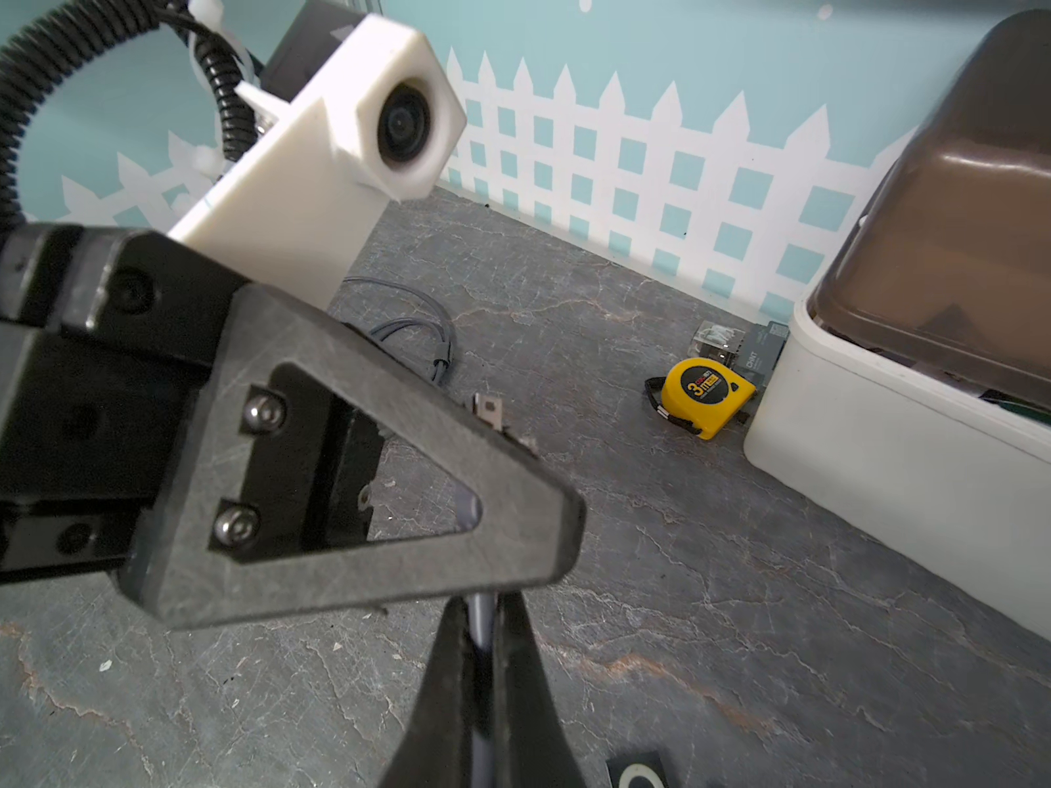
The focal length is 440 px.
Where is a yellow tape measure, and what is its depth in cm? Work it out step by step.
Position in the image: (704, 389)
Edge pixels: (669, 420), (722, 364)
Span in the image = sqrt((722 - 669)**2 + (420 - 364)**2) = 77 px
Actual span ~ 6.2 cm
Distance from the camera = focal length * actual span / span in the image = 440 * 6.2 / 77 = 35.4 cm
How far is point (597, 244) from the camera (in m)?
0.554
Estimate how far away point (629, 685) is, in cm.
25.8
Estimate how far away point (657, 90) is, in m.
0.406
